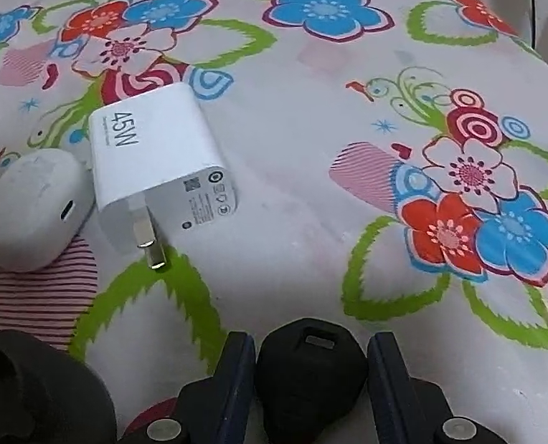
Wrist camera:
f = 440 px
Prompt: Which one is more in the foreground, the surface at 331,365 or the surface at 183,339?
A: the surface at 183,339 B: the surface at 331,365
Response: B

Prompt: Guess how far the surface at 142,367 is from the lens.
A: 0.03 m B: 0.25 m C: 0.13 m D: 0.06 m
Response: C

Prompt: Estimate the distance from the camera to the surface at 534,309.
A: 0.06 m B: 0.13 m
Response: B

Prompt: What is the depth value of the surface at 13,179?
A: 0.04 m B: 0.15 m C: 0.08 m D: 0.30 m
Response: B

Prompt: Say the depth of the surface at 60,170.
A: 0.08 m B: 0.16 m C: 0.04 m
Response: B

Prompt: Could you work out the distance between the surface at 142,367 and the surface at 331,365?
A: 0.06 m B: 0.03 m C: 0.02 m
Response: A

